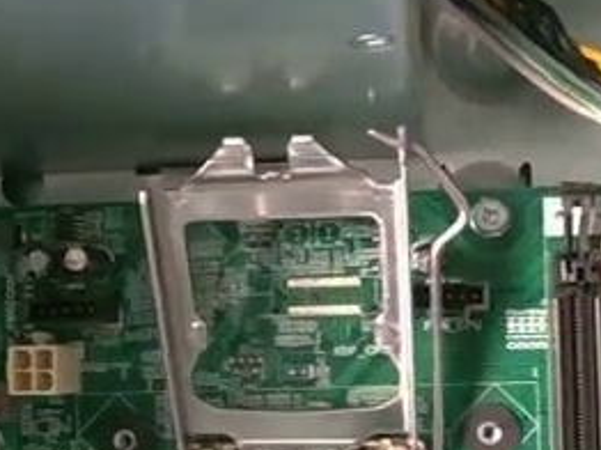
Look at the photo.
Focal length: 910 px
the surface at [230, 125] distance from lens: 16.8 cm.
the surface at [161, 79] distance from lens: 13.9 cm.
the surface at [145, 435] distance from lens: 18.8 cm.
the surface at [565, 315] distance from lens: 17.3 cm.
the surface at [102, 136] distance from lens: 17.5 cm.
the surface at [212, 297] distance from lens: 19.0 cm.
